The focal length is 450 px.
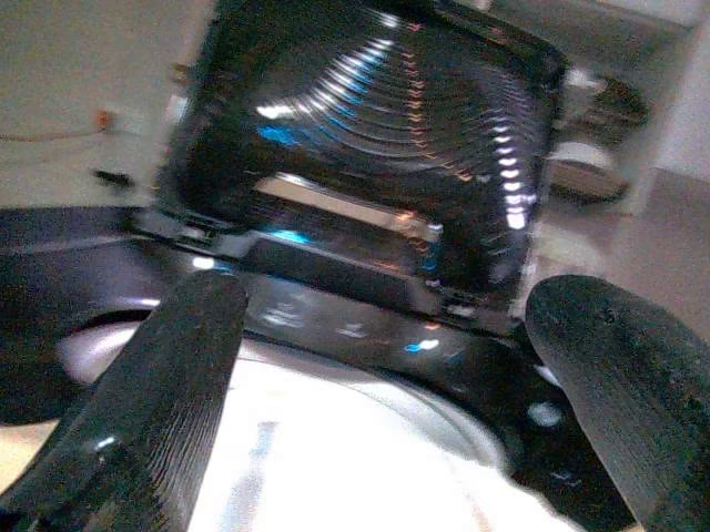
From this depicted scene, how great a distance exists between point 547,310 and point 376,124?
46.7cm

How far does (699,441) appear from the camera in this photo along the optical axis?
0.059m

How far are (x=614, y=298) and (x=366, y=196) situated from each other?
45.6 cm

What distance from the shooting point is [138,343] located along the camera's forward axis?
69mm

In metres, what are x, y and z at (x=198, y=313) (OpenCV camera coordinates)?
(-0.027, 0.009, 0.077)

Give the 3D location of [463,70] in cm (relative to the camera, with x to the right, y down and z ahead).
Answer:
(13.4, -23.7, 55.5)

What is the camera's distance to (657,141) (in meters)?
1.122

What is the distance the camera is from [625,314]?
0.253ft

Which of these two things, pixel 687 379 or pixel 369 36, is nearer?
pixel 687 379

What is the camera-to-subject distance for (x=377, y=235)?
0.558m

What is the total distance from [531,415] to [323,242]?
303 millimetres

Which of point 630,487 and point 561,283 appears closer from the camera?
point 630,487

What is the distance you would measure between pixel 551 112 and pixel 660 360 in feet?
1.959

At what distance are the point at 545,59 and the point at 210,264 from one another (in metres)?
0.512

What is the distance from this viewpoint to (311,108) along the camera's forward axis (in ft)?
1.733

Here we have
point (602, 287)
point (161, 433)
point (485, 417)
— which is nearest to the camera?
point (161, 433)

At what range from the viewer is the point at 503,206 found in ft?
1.750

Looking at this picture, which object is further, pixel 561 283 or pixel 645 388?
pixel 561 283

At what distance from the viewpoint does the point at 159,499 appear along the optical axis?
6.1 cm

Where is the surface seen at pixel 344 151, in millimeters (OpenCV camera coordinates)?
(-13, -128, 524)

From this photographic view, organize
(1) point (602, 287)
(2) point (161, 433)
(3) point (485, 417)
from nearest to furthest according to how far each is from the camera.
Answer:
1. (2) point (161, 433)
2. (1) point (602, 287)
3. (3) point (485, 417)

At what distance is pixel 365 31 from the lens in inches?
21.74

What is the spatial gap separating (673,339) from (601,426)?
0.065 feet
